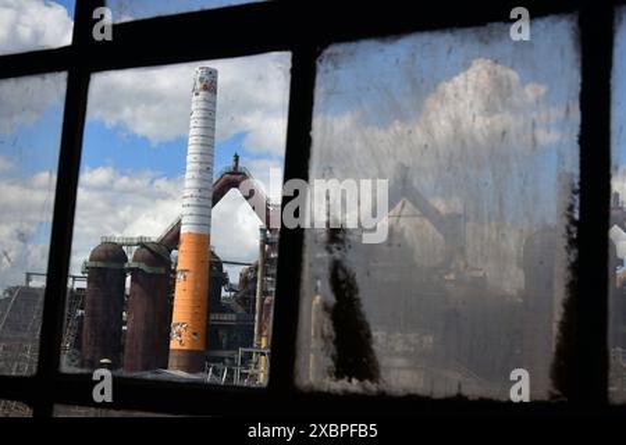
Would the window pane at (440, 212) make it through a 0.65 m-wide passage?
yes
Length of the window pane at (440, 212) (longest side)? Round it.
0.5 m
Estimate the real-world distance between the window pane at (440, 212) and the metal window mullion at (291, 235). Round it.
0.2 m
